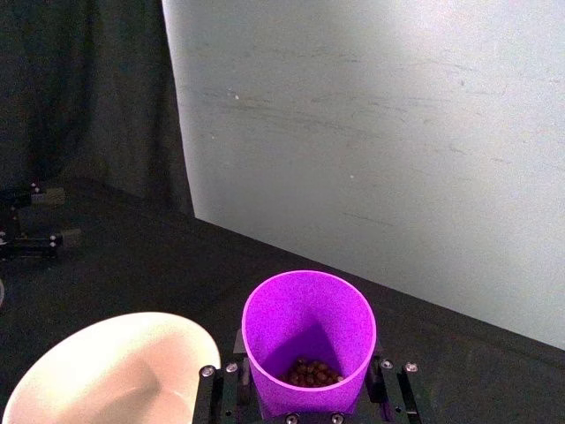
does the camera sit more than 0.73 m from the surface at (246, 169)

Yep

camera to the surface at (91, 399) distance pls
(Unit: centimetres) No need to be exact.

It's roughly 28 cm from the lens.

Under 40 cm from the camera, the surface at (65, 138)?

Nope

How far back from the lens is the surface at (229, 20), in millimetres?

Depth: 804 mm.

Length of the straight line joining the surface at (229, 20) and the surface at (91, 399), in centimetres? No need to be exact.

Best guess: 80 cm.

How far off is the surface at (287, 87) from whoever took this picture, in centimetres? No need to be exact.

Roughly 78 cm from the viewpoint.

